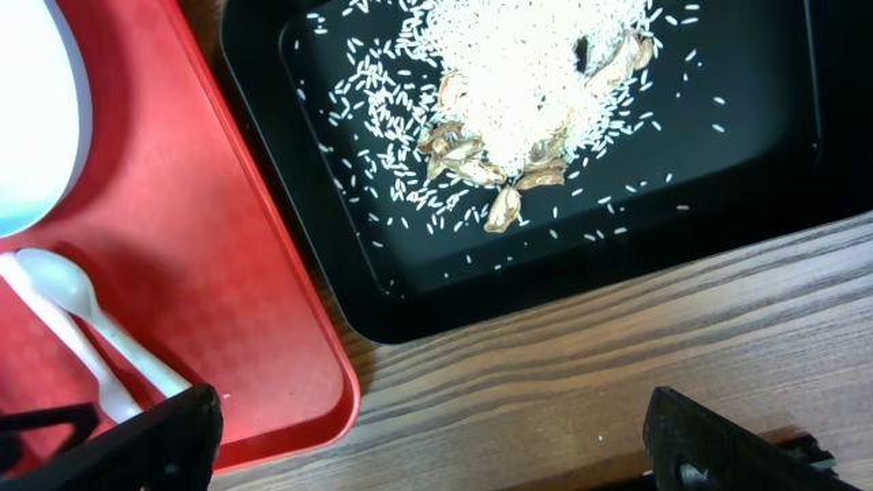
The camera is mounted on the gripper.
[request] Distance the end effector must still advance to draw level with the black tray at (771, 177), in mm? No need to be exact.
[reply] 150
[request] How far does the black tray sit to either side of the jaws, in mm? No need to be exact.
[reply] right by 175
